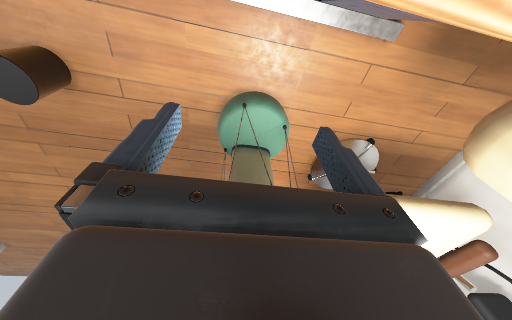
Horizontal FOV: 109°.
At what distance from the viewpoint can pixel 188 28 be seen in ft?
3.49

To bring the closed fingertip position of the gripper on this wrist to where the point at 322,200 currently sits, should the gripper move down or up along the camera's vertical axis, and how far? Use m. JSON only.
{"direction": "down", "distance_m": 0.043}

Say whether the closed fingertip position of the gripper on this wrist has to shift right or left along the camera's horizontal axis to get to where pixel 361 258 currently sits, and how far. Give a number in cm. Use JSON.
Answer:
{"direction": "right", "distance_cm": 3.3}

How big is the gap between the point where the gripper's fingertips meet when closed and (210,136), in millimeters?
1443

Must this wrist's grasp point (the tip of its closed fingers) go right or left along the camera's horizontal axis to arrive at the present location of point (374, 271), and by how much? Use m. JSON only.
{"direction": "right", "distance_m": 0.036}

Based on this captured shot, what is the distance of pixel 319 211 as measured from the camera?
6.4 centimetres

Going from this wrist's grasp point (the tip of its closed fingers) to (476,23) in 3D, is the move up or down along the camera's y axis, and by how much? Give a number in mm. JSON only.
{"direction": "up", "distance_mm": 213}

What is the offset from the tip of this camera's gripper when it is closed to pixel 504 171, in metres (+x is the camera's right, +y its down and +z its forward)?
(0.736, 0.061, 0.391)

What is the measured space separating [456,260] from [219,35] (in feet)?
6.66

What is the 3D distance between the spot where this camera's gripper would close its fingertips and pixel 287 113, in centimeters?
134.4

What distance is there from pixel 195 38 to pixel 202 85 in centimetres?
27.3

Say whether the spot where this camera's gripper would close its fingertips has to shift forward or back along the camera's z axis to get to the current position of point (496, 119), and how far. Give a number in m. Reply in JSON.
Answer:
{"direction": "forward", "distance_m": 0.424}

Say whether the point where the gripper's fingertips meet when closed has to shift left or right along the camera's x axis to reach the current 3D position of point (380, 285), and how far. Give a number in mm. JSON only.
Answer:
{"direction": "right", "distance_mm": 35}

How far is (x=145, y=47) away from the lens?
1.11 metres

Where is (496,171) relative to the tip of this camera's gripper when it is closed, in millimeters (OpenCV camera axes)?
(736, 63, 409)

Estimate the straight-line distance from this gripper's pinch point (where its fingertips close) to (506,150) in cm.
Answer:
82.5

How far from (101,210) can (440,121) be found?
219.2 cm

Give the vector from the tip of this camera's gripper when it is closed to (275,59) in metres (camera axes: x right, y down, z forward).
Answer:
(0.129, -0.621, 1.034)

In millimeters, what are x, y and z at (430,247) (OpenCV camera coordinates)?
(1046, 525, 1100)

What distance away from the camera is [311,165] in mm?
1768
